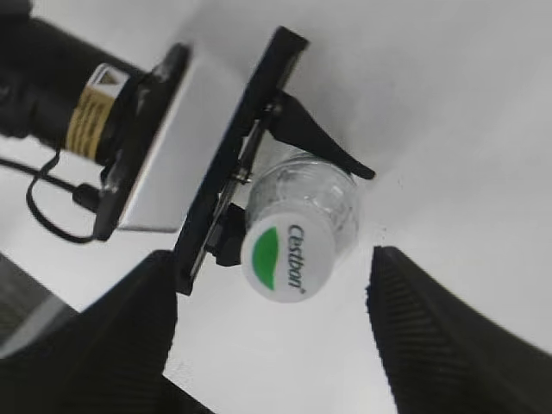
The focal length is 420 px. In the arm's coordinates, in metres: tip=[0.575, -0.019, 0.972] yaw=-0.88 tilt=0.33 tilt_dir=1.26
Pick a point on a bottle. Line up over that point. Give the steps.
Bottle: pixel (319, 194)
Where the gripper would land: (283, 259)
Offset right in the picture ≈ 0.009 m
Offset up in the picture ≈ 0.014 m
Picture right, in the arm's axes = (cos(yaw), sin(yaw)) = (cos(-0.88), sin(-0.88)) = (0.637, -0.771)
Picture up, in the arm's axes = (-sin(yaw), cos(yaw)) = (0.771, 0.637)
Move = offset right × picture right + offset up × picture up = 0.009 × (0.637, -0.771) + 0.014 × (0.771, 0.637) = (0.017, 0.002) m
New position = tip + move = (0.575, -0.019) + (0.017, 0.002) = (0.592, -0.017) m
Length of the move = √(0.017² + 0.002²) = 0.017 m
Already lined up (within 0.02 m)? 0.017 < 0.02, so yes
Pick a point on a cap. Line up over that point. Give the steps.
Cap: pixel (286, 257)
Where the gripper would land: (283, 259)
Offset right in the picture ≈ 0.001 m
Offset up in the picture ≈ 0.002 m
Picture right, in the arm's axes = (cos(yaw), sin(yaw)) = (cos(-0.88), sin(-0.88)) = (0.637, -0.771)
Picture up, in the arm's axes = (-sin(yaw), cos(yaw)) = (0.771, 0.637)
Move = offset right × picture right + offset up × picture up = 0.001 × (0.637, -0.771) + 0.002 × (0.771, 0.637) = (0.002, 0.001) m
New position = tip + move = (0.575, -0.019) + (0.002, 0.001) = (0.577, -0.018) m
Length of the move = √(0.002² + 0.001²) = 0.002 m
Already lined up (within 0.02 m)? 0.002 < 0.02, so yes
